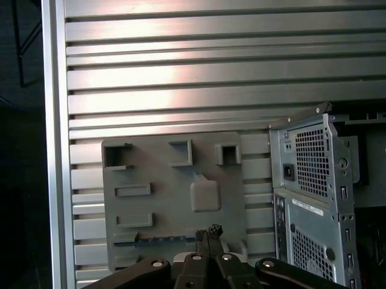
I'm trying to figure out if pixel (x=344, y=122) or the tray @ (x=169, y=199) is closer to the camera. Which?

Looks like pixel (x=344, y=122).

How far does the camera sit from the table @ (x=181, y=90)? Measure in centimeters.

Roughly 38.5 centimeters from the viewpoint.

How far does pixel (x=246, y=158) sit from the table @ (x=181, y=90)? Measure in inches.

Somewhere around 5.9 inches.

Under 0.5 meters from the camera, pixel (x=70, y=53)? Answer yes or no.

Yes.

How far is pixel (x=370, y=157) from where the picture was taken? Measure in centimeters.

Looks like 22.7 centimeters.

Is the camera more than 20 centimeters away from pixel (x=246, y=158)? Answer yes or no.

Yes.

